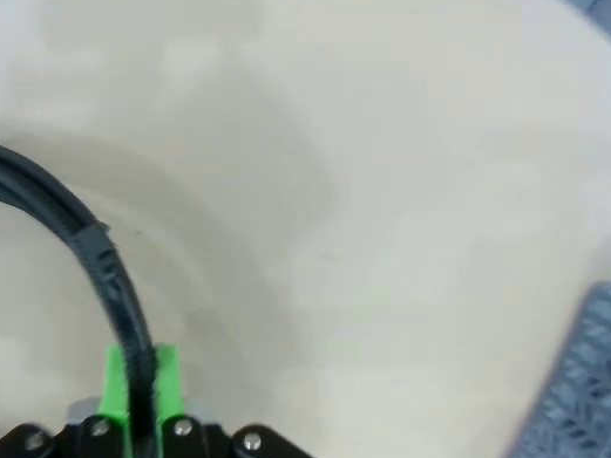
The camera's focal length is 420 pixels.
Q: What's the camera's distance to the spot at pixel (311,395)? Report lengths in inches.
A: about 7.6in
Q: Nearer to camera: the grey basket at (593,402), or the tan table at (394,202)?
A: the tan table
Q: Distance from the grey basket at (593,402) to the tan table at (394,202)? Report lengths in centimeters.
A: about 19.5cm
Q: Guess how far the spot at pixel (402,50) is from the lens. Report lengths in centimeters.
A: about 15.8cm
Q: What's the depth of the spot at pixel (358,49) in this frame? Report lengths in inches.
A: about 6.0in
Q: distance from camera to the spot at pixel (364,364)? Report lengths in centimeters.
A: about 19.5cm
